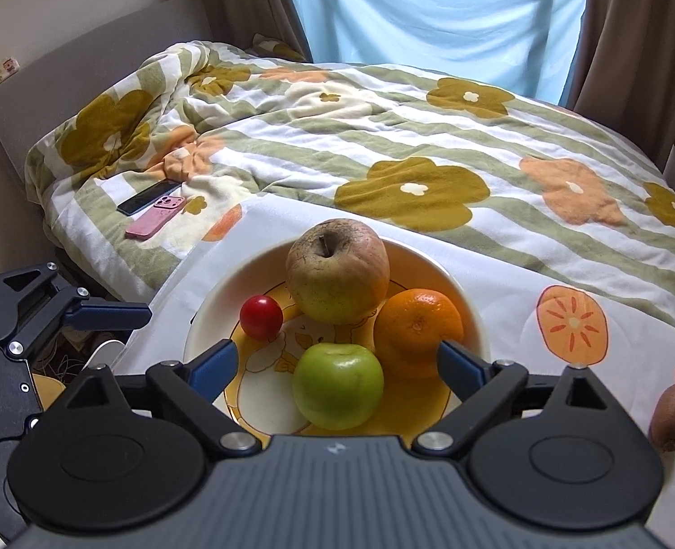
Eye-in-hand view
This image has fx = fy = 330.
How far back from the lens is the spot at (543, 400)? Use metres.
Somewhere near 0.075 metres.
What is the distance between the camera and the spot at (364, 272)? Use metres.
Maybe 0.204 metres.
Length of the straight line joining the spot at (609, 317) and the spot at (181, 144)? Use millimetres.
Looks like 978 millimetres.
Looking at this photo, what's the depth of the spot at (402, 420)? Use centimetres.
The depth is 19.9 centimetres.
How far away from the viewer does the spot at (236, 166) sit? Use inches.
Roughly 28.5 inches from the viewpoint.
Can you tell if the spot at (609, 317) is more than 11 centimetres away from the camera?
yes
